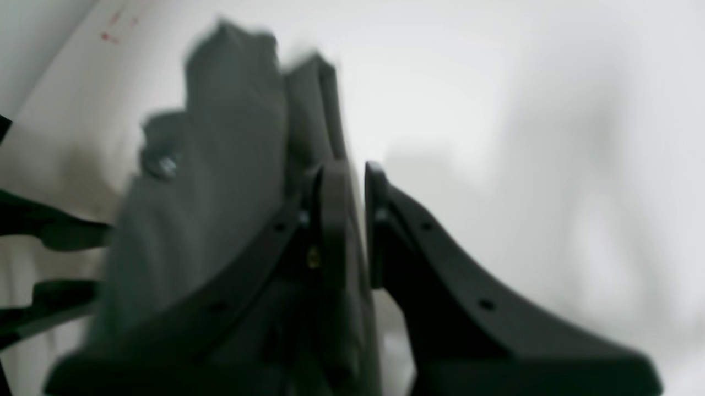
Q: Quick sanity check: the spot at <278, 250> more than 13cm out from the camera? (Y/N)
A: N.
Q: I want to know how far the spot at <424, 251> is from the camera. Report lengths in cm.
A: Its depth is about 7.2cm.
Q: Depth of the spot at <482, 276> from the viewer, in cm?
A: That's 6.5cm.
